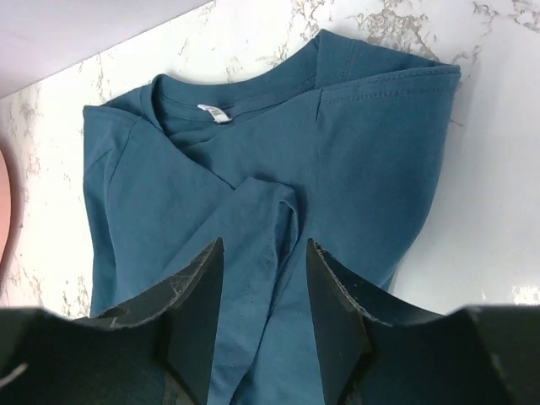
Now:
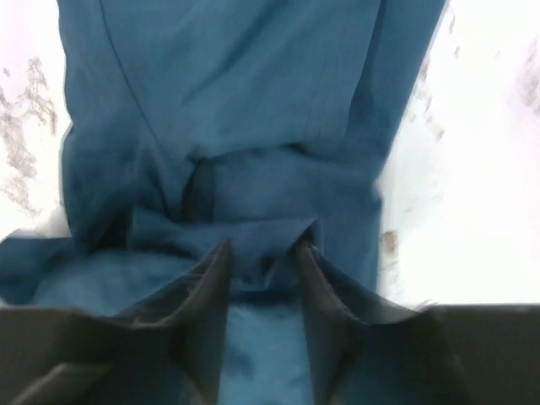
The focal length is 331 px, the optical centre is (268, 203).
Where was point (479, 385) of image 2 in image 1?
on the gripper
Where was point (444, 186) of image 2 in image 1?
out of view
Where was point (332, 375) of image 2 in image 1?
on the gripper
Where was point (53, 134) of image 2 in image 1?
hidden
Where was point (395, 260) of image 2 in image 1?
out of view
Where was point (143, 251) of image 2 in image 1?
out of view
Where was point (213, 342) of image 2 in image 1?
on the gripper
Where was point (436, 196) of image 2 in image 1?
out of view
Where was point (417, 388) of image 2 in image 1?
on the gripper
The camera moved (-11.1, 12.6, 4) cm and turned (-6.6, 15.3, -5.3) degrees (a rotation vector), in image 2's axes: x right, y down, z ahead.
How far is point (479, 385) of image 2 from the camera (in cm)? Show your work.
In image 1: it moves with the camera, so can't triangulate
Depth by eye ≈ 2.9 cm
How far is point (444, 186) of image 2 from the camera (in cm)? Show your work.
In image 1: out of view, so can't triangulate
Depth by eye ≈ 17.1 cm
